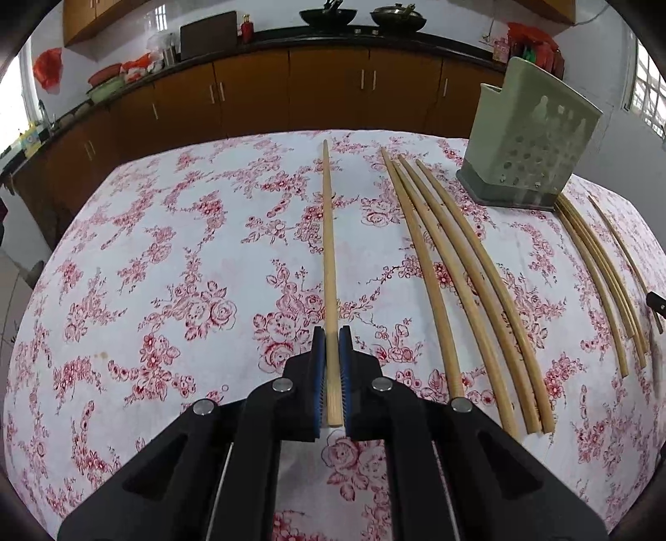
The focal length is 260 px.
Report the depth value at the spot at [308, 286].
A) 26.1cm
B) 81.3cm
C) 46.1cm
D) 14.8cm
D)
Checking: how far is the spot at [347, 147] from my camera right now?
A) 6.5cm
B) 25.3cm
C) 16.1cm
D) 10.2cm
B)
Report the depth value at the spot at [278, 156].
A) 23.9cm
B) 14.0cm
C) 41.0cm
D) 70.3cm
A)
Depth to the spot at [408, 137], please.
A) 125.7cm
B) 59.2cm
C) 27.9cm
C)
